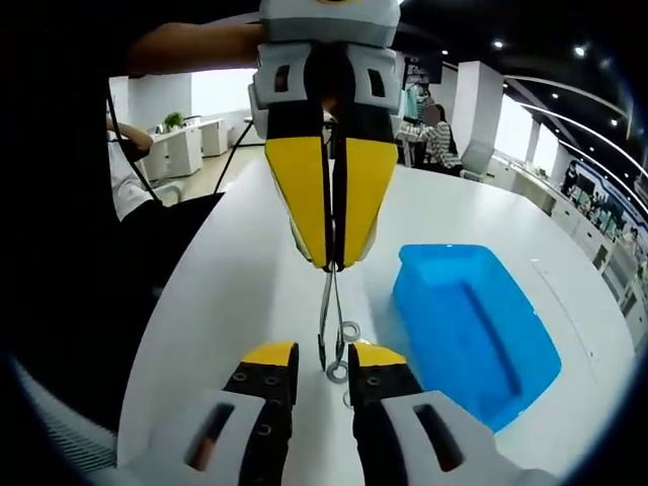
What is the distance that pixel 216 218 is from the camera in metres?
0.298

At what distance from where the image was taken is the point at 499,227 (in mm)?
356

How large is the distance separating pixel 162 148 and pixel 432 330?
12.092 feet

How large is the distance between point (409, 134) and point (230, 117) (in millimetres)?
3482

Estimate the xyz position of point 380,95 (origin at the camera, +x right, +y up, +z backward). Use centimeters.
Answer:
(2.6, 7.1, -7.9)

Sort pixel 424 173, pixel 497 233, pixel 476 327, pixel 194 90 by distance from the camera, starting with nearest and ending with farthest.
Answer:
pixel 476 327, pixel 497 233, pixel 424 173, pixel 194 90

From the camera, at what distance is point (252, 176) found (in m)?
0.448

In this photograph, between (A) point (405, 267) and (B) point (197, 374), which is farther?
(A) point (405, 267)

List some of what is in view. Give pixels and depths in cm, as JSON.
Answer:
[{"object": "blue container", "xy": [471, 325], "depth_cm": 16.9}]

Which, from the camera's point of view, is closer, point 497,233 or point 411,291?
point 411,291

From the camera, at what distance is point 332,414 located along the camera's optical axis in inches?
4.44

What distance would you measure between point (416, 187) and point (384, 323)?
1.294 ft

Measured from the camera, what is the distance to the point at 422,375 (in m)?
0.131

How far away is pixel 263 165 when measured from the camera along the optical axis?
1.696ft

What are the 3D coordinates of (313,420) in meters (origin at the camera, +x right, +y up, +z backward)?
(-0.008, -0.116, -0.108)

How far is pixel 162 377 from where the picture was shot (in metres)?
0.110

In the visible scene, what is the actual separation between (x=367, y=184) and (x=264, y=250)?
0.645ft

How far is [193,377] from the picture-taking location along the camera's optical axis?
0.390 feet
